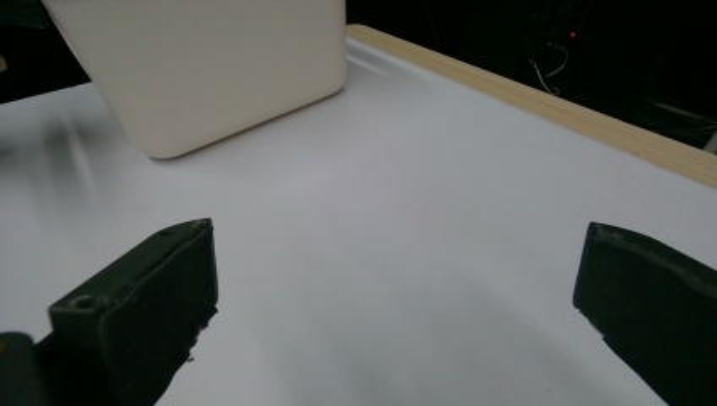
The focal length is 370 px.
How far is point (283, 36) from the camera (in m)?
0.348
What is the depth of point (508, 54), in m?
1.441
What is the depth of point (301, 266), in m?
0.257
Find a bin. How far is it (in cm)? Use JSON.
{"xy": [210, 58], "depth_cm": 31.6}
